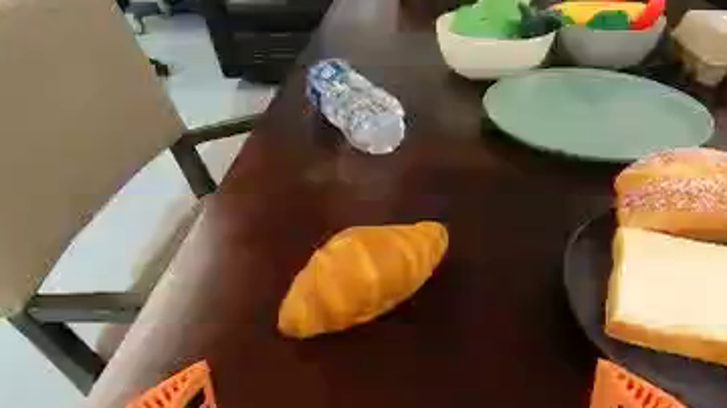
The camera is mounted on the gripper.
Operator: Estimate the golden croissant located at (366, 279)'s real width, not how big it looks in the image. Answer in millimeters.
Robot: about 65 mm
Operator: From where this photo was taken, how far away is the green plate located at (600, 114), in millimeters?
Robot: about 574 mm
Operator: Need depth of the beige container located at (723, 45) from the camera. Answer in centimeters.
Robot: about 62.5 cm
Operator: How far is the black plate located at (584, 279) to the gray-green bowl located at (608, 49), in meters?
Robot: about 0.459 m
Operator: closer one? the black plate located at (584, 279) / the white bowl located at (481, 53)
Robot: the black plate
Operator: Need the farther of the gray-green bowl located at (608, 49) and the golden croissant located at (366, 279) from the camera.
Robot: the gray-green bowl
